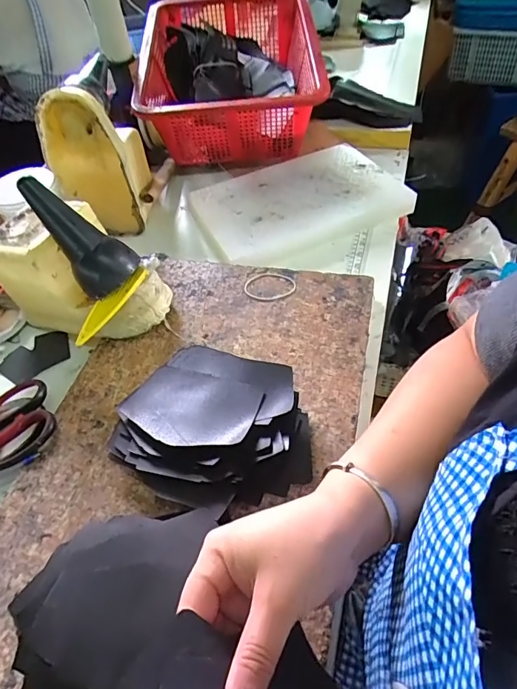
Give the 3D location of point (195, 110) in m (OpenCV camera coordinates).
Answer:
(-0.091, -0.334, 0.642)

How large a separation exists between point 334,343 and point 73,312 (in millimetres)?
291

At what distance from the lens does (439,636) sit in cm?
18.0

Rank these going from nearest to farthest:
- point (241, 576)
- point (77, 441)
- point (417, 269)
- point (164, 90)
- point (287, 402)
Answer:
point (241, 576)
point (287, 402)
point (77, 441)
point (164, 90)
point (417, 269)

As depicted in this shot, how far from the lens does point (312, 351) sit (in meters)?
0.480

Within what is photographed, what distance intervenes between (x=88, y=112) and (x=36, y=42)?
70.2cm

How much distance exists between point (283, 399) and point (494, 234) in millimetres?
813

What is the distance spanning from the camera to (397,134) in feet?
2.555

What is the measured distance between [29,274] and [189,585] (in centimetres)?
37.2

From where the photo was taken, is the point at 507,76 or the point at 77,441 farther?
the point at 507,76

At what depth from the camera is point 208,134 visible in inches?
27.33

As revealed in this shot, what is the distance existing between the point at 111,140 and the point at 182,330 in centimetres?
28.1

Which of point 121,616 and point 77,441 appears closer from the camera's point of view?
point 121,616

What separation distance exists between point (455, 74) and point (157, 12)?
1.192 m

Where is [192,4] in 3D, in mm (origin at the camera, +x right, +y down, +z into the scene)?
(-113, -584, 772)

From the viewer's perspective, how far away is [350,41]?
1.019 metres

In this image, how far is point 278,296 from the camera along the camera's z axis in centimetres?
53.8

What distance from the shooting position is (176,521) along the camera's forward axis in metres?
0.339

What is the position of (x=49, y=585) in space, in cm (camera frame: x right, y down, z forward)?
(-14.2, 16.4, 30.5)

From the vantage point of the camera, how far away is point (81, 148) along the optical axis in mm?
597

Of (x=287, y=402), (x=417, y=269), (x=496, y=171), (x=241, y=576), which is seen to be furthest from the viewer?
(x=496, y=171)

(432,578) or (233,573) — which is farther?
(233,573)

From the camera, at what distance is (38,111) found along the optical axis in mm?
557
